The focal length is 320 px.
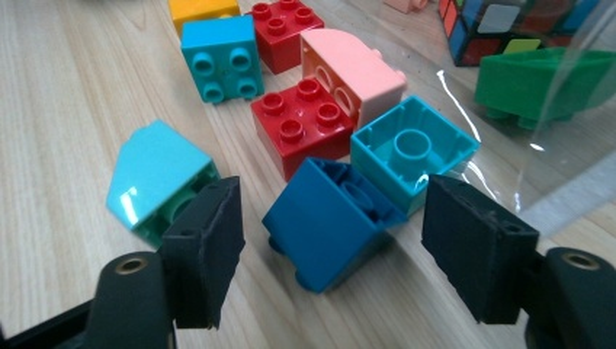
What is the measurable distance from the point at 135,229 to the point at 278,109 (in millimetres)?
65

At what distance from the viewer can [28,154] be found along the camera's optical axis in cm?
14.3

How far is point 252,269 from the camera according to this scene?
0.369 ft

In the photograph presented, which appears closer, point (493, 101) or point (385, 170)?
point (385, 170)

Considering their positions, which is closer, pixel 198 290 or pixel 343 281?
pixel 198 290

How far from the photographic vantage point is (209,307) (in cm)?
6.4

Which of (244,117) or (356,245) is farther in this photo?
(244,117)

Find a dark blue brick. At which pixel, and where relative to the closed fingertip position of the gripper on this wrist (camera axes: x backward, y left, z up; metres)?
(327, 218), offset (0.019, 0.003, -0.006)

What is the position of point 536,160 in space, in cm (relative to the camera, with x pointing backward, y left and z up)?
(-12.9, -9.4, 0.6)

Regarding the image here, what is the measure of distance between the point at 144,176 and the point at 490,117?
0.470 ft

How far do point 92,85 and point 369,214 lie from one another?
16.3 cm

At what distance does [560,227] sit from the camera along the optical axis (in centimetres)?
9.9

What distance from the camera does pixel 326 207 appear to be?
94 millimetres

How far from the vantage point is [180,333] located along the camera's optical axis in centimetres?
9.7

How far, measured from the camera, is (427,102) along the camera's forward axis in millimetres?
152

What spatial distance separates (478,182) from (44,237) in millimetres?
173

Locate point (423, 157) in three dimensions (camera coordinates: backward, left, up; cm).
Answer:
(-10.8, -4.0, 0.6)

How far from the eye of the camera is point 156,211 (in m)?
0.09
